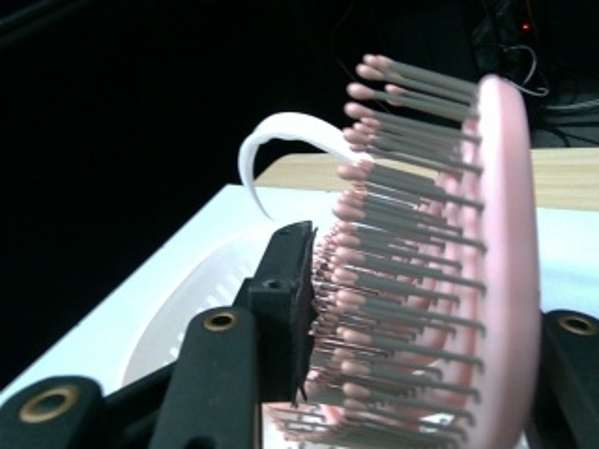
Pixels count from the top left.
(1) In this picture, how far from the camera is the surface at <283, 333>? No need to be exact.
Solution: About 0.08 m.
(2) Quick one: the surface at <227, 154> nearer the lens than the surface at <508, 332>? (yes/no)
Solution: No.
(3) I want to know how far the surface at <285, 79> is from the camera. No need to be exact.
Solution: About 1.21 m.
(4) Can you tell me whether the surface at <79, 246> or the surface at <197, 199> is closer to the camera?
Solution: The surface at <79, 246>.
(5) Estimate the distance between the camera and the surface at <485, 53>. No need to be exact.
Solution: About 1.20 m.
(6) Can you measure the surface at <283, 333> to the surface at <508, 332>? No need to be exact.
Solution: About 0.04 m.
